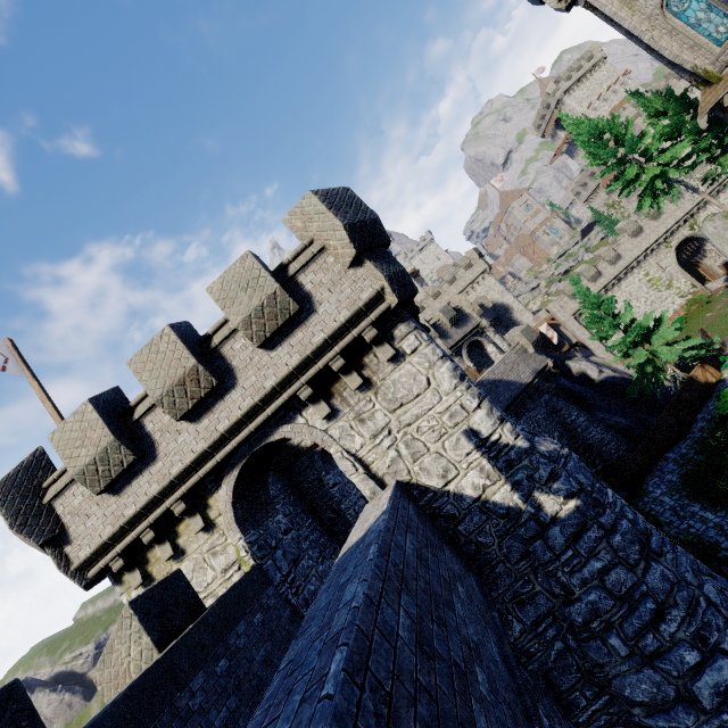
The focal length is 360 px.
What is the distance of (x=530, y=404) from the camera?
26016 mm

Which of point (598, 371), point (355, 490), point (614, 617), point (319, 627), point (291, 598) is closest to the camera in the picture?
point (319, 627)

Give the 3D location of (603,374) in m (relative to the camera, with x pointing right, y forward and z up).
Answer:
(17.99, 27.34, -0.81)

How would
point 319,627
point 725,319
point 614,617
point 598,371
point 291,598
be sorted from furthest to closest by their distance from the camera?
1. point 725,319
2. point 598,371
3. point 291,598
4. point 614,617
5. point 319,627

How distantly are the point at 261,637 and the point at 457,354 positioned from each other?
27.5m

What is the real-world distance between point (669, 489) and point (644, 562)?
16.2m

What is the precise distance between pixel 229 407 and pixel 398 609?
6169mm

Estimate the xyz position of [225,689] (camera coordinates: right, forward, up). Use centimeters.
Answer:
(-210, 554, -496)

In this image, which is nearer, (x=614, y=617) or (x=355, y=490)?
(x=614, y=617)

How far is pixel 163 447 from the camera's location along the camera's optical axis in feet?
28.0

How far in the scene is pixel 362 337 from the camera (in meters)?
8.55

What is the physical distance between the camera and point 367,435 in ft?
27.4

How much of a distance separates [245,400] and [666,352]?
2602 cm

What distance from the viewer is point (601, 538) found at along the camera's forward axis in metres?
7.22

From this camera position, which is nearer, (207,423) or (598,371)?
(207,423)

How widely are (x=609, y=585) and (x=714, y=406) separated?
19626 millimetres

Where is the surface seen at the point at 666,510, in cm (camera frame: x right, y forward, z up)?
(1508, 1817, -730)

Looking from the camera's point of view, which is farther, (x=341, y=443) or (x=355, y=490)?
(x=355, y=490)

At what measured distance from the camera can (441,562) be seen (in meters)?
5.97

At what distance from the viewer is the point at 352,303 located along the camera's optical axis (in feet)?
27.1

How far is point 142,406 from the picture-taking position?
8703mm

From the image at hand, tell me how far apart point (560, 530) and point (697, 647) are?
2.75 m

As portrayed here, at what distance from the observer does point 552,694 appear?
723cm
